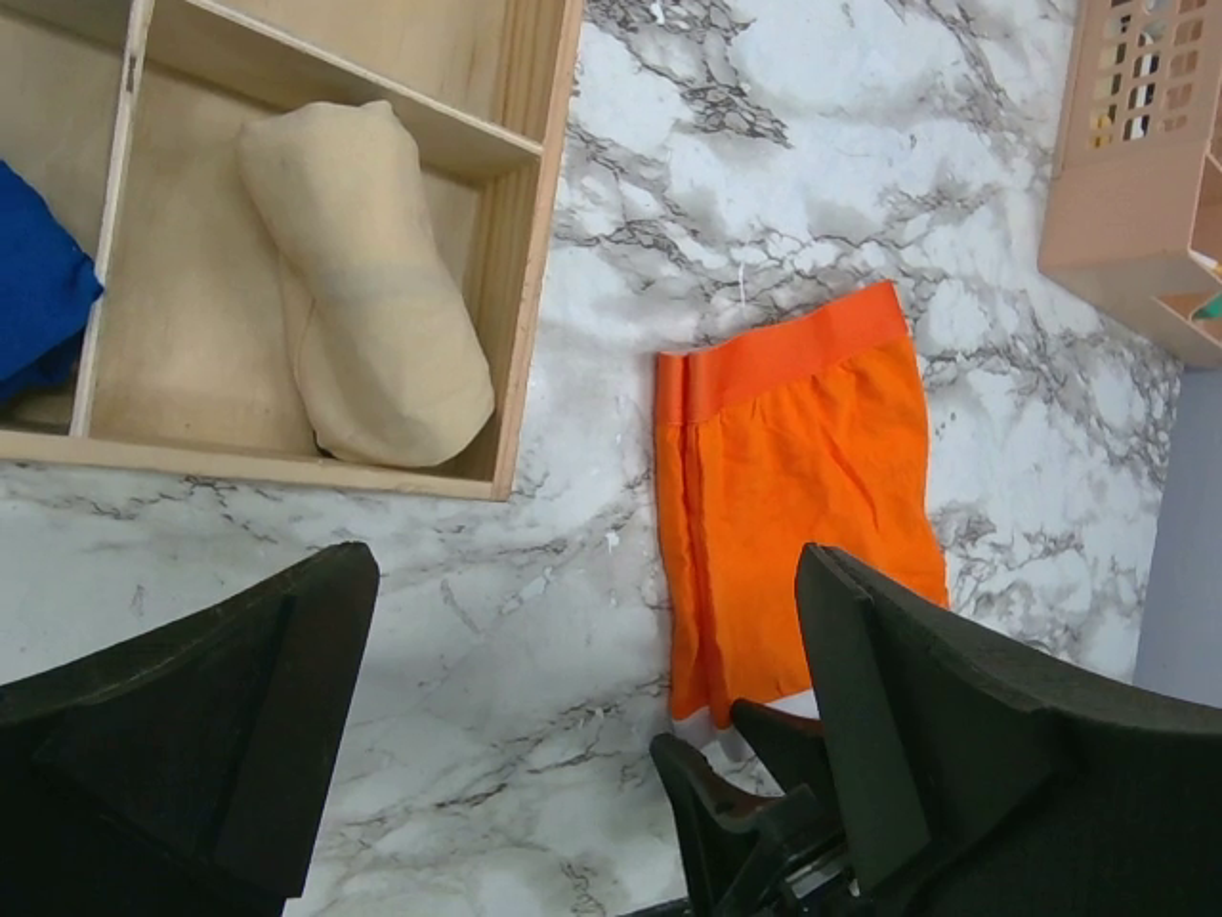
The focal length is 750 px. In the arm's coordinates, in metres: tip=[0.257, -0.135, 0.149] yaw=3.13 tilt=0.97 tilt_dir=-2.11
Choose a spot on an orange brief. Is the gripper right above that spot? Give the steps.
Orange brief: at (791, 425)
Where the gripper would land: (364, 496)
Offset right in the image ≈ 0.200 m
Offset up in the image ≈ 0.022 m
Image right, in the arm's axes = (cos(yaw), sin(yaw)) = (cos(3.13), sin(3.13)) = (-1.000, 0.012)
Image up, in the arm's axes = (-sin(yaw), cos(yaw)) = (-0.012, -1.000)
Move = offset right * image right + offset up * image up = 0.200 * (-1.000, 0.012) + 0.022 * (-0.012, -1.000) = (-0.200, -0.020) m
New position = tip + move = (0.257, -0.135) + (-0.200, -0.020) = (0.057, -0.155) m
Distance to move = sqrt((-0.200)^2 + (-0.020)^2) = 0.201 m
Lined up (within 0.02 m)? 0.201 >= 0.02, so no
